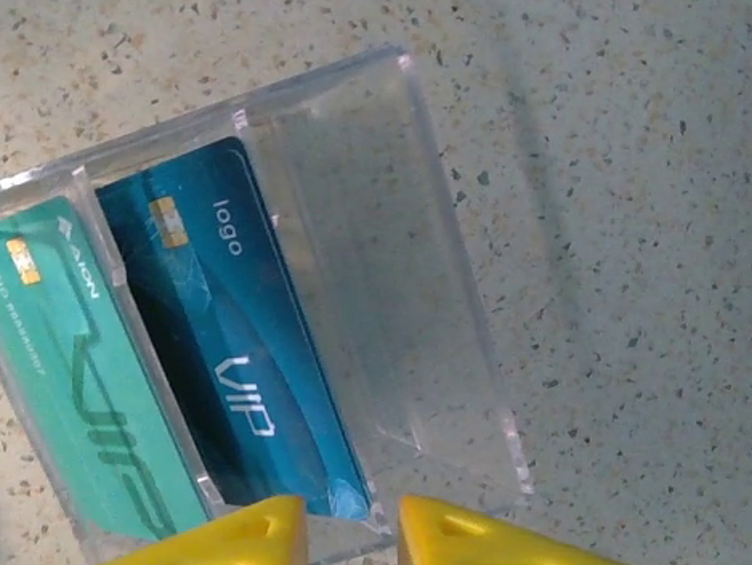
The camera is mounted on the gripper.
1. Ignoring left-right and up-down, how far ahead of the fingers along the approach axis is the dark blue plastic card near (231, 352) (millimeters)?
54 millimeters.
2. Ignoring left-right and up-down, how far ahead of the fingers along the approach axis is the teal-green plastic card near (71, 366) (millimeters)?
58 millimeters.
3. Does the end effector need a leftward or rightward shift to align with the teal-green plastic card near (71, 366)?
Left.
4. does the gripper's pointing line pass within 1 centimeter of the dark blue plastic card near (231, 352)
No.
